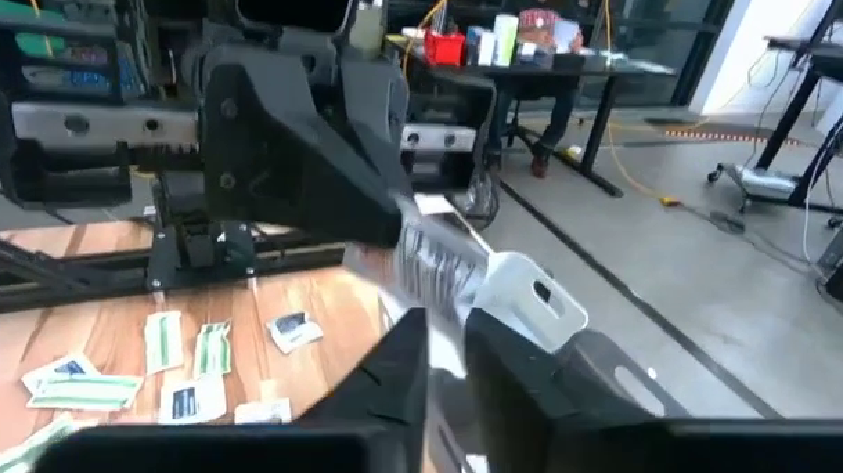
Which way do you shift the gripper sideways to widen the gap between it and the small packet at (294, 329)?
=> right
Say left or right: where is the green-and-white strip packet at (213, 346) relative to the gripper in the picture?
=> left
